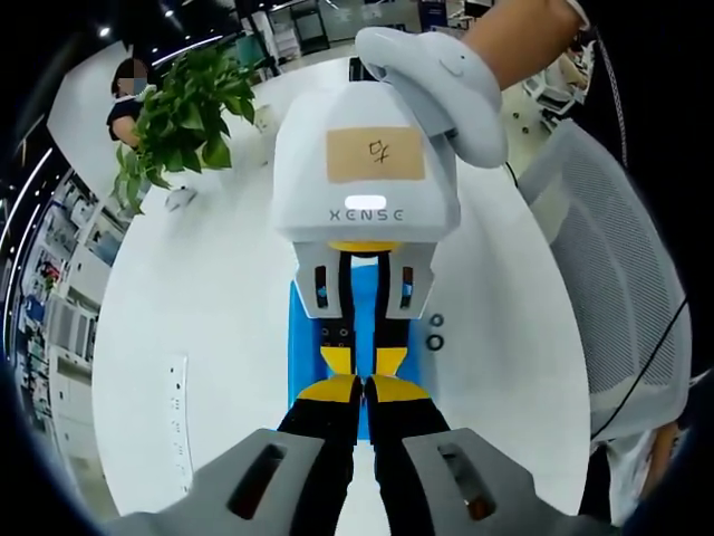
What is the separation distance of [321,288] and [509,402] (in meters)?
0.236

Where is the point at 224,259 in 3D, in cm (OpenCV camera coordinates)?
(-23.6, -1.5, 35.8)

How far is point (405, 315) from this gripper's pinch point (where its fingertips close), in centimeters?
4.7

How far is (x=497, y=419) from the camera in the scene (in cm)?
18.5

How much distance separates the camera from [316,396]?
0.274 feet

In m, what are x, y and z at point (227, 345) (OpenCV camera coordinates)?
(-0.191, 0.109, 0.282)

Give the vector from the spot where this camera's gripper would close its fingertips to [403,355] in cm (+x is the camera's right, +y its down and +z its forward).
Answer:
(2.5, 0.1, 3.5)

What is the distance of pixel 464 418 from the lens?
0.196m

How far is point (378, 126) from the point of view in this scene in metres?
0.053

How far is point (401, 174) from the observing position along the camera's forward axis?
0.055m

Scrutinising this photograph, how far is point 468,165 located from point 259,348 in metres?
0.443

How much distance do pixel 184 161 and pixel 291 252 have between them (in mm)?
293

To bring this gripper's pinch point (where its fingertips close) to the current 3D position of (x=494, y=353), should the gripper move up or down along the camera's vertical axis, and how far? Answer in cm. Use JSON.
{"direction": "down", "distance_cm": 3.7}

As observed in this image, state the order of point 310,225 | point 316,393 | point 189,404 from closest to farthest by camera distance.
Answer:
point 310,225 → point 316,393 → point 189,404

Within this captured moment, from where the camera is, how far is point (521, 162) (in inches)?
51.95

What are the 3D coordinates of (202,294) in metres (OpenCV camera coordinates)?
(-0.270, 0.044, 0.333)

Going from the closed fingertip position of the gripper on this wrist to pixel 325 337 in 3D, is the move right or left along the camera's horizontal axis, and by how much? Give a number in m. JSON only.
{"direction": "left", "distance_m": 0.027}

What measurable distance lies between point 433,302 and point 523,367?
139 mm

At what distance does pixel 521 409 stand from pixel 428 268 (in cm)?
21.5

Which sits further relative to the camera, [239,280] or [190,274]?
[190,274]

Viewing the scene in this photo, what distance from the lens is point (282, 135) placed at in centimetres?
6.3

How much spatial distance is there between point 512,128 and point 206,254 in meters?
2.346

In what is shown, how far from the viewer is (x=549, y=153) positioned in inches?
9.64

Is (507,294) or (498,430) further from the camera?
(507,294)

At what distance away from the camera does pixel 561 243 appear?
11.45 inches

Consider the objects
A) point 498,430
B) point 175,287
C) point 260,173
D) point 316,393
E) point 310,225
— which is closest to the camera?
point 310,225

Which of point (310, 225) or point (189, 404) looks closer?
point (310, 225)
